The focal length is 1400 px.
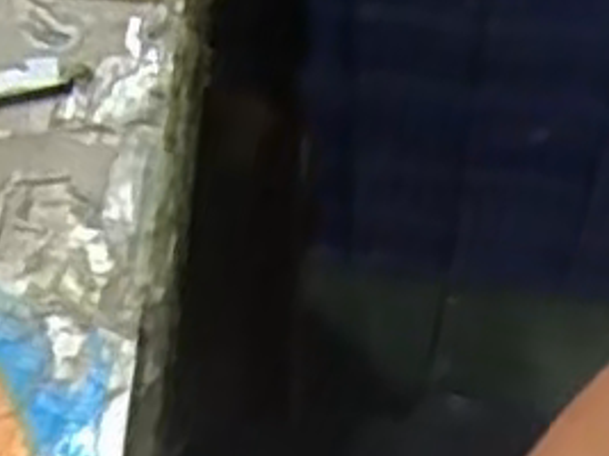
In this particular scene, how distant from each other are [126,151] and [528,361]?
0.767 metres

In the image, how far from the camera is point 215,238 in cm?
108.5

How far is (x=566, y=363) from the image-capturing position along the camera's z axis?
1.135 metres

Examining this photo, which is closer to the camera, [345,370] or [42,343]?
[42,343]

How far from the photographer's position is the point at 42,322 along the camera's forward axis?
0.400 metres

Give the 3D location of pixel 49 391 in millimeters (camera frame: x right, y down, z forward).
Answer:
(-71, 45, 390)

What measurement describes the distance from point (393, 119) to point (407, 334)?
21.5 centimetres

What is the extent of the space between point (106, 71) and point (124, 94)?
1.0 centimetres

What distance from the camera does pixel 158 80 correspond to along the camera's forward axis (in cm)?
43.4

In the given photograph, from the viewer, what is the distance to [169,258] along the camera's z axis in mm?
410

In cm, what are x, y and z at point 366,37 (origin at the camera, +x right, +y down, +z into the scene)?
(4.0, -12.5, 91.7)

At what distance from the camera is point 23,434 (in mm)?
385

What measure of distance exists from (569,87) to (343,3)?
0.528 ft

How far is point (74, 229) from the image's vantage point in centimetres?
41.3

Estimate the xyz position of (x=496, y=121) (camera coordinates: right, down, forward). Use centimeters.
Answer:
(13.5, -7.5, 99.0)

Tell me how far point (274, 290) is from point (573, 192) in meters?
0.243

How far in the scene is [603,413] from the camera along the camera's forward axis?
12.53 inches

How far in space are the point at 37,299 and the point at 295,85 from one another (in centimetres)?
59.3

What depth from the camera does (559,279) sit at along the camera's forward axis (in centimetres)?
115.0
